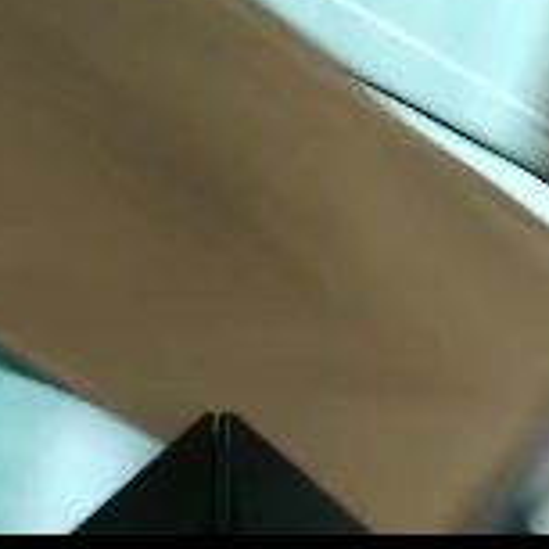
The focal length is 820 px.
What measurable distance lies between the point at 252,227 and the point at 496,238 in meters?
0.133

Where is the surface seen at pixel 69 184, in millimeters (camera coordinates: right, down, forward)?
(-93, -41, 369)

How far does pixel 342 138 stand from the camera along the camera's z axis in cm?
39.7

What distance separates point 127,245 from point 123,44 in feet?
0.301

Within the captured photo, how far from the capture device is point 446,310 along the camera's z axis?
0.446m

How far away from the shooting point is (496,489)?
49.7 cm

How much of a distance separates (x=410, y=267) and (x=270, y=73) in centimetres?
12.5

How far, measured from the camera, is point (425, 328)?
0.445 metres

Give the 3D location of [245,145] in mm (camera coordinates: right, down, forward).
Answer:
(-13, -60, 384)

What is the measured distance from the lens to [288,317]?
420 millimetres

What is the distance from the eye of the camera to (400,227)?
0.421 meters

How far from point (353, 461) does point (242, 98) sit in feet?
0.686

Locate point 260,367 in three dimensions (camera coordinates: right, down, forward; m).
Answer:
(-0.008, 0.048, 0.425)

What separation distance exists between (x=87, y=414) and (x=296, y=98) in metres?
0.199

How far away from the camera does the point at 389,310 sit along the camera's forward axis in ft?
1.427

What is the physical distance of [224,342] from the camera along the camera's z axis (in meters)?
0.415

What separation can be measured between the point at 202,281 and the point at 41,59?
128 millimetres

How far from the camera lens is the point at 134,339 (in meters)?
0.404
